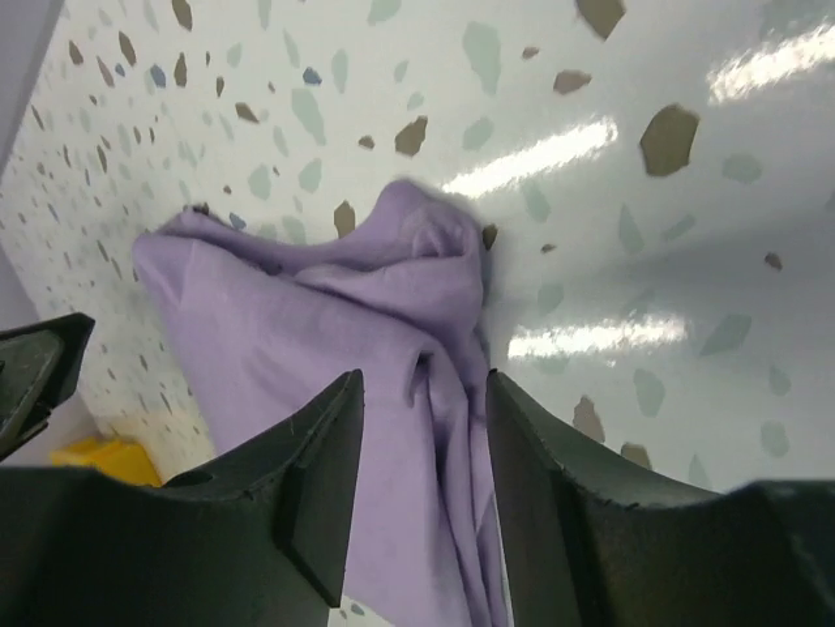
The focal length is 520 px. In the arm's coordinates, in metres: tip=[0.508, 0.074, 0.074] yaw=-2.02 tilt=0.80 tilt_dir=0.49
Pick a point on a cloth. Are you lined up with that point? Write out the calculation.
Cloth: pixel (268, 319)
Spot straight below the gripper: (526, 318)
Offset right in the picture: about -0.109 m
Offset up in the picture: about -0.018 m
Picture right, in the arm's axes = (cos(yaw), sin(yaw)) = (cos(-2.02), sin(-2.02)) = (-0.434, -0.901)
Picture up, in the arm's axes = (-sin(yaw), cos(yaw)) = (0.901, -0.434)
Move = offset right * picture right + offset up * picture up = -0.109 * (-0.434, -0.901) + (-0.018) * (0.901, -0.434) = (0.031, 0.106) m
New position = tip + move = (0.508, 0.074) + (0.031, 0.106) = (0.539, 0.180) m
Length of the move = sqrt(0.031^2 + 0.106^2) = 0.110 m
Lined up (within 0.02 m)? 0.110 >= 0.02, so no
